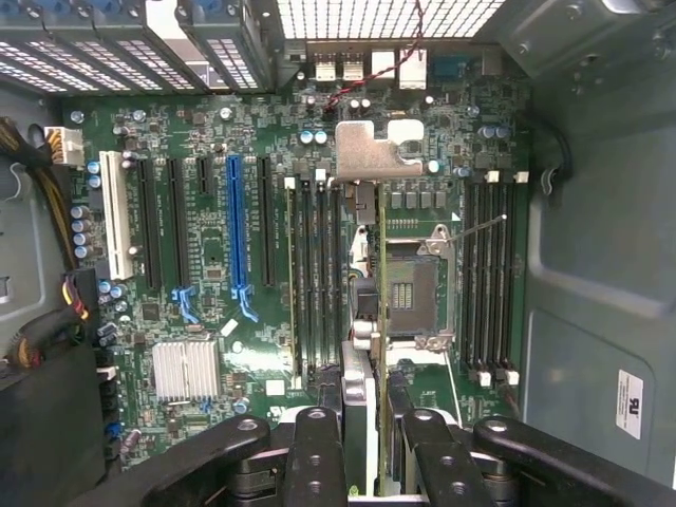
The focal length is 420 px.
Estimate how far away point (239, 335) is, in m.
0.303
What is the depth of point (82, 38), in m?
0.183
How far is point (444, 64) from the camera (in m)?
0.275
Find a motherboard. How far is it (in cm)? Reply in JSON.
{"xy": [222, 238], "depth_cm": 29.3}
